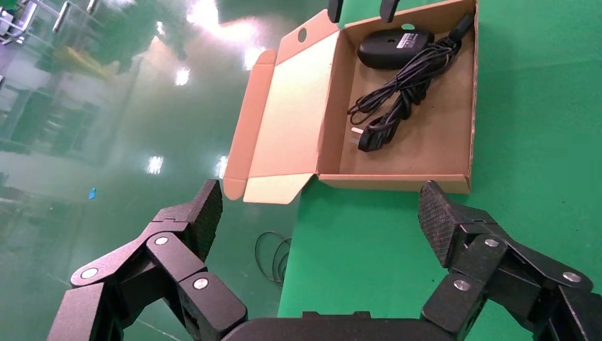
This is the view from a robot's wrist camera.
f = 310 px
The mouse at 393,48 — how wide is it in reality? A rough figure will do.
Looks like 2 inches.
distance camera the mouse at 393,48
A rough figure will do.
That's 16 inches.
